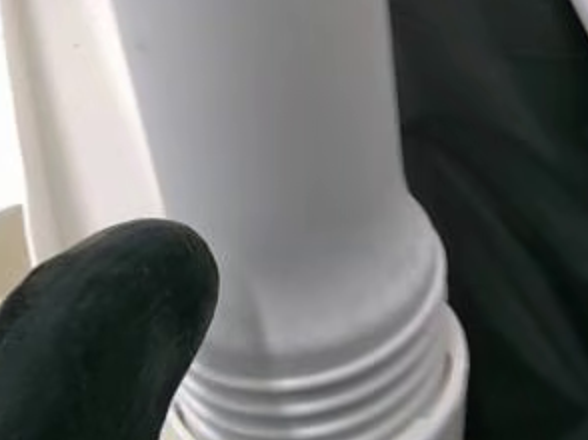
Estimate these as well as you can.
### Estimate depth: the spot at <313, 55>. I need it in centimeters. No need to be exact.
Approximately 10 centimeters

### Estimate depth: the spot at <9, 411>. I need it in centimeters. No need to be exact.
Approximately 6 centimeters

### Estimate depth: the spot at <157, 337>. I need it in centimeters. No need to be exact.
Approximately 8 centimeters

### Estimate depth: the spot at <273, 169>. I need it in centimeters. No need to be exact.
Approximately 11 centimeters

